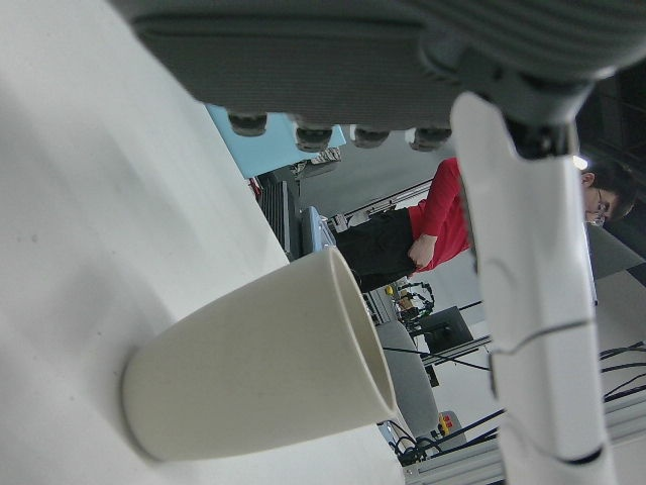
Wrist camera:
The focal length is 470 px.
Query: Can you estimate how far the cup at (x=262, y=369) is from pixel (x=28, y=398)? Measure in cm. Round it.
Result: 7 cm
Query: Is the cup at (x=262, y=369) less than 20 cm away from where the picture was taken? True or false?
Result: true
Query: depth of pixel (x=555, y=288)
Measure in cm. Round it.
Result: 8 cm
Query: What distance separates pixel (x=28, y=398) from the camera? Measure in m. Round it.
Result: 0.15 m
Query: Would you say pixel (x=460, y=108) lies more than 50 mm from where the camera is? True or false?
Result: true
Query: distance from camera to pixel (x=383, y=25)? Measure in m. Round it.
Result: 0.07 m
